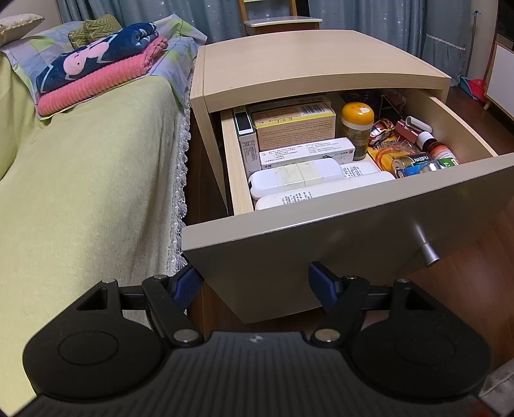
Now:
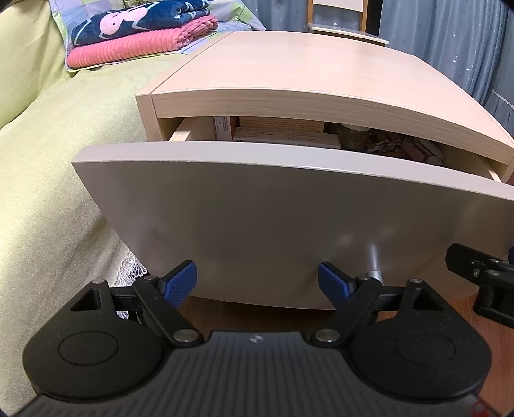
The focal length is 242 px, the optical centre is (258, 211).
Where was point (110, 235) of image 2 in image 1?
[153, 239]
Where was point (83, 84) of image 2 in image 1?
[73, 121]
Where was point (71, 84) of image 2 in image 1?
[57, 126]
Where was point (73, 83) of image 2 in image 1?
[59, 125]
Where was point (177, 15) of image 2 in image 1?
[138, 42]
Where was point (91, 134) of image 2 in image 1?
[116, 153]
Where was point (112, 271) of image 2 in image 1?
[161, 271]
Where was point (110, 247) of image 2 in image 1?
[155, 250]
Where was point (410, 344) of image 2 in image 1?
on the gripper
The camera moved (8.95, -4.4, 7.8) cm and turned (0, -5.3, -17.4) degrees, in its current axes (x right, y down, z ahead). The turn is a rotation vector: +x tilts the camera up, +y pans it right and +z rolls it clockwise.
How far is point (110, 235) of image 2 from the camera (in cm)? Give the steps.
Match in image 1: (153, 239)
Lens distortion: too large to triangulate
Estimated depth ≈ 34.9 cm
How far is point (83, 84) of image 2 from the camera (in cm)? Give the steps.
Match in image 1: (73, 121)
Lens distortion: too large to triangulate
Estimated depth ≈ 43.6 cm
